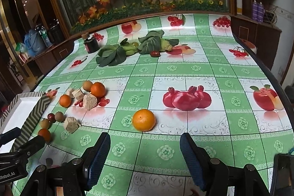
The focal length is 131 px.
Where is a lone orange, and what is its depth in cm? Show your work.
Location: (144, 120)
Edges: (131, 120), (156, 120)
Size in the image = 156 - 131 = 25 px
Actual size ≈ 3.5 cm
Depth = focal length · actual size / size in the image = 131 · 3.5 / 25 = 18.3 cm
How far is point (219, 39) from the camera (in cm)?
38.2
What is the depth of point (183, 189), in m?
0.12
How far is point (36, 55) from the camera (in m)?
1.21
